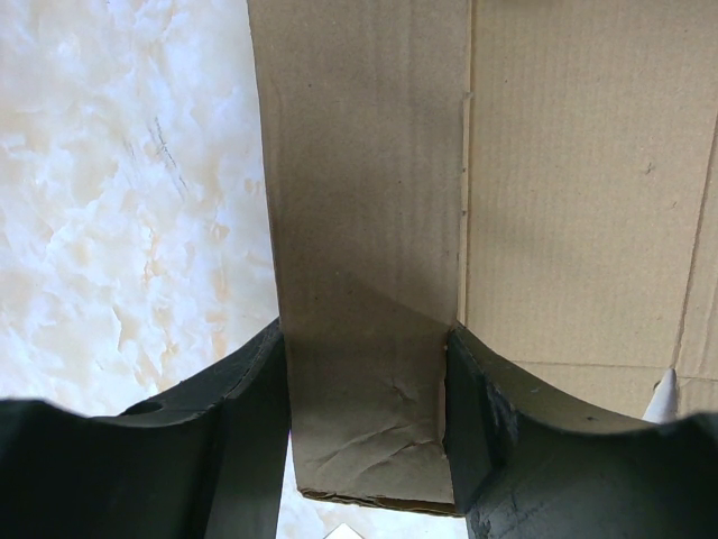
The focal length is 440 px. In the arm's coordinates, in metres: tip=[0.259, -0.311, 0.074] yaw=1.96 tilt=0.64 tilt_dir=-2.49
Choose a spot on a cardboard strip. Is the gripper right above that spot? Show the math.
Cardboard strip: at (360, 79)
Where the gripper would land: (367, 326)
Error right in the picture: about 0.005 m
Error up in the picture: about 0.073 m
Picture right, in the arm's axes = (cos(yaw), sin(yaw)) = (cos(1.96), sin(1.96)) = (-0.379, 0.925)
Picture up, in the arm's axes = (-sin(yaw), cos(yaw)) = (-0.925, -0.379)
Move = error right * picture right + error up * picture up = 0.005 * (-0.379, 0.925) + 0.073 * (-0.925, -0.379) = (-0.069, -0.023) m
Goal = tip + move = (0.259, -0.311) + (-0.069, -0.023) = (0.190, -0.334) m
Length of the move = sqrt((-0.069)^2 + (-0.023)^2) = 0.073 m
Lined up (within 0.02 m)? 0.073 >= 0.02, so no
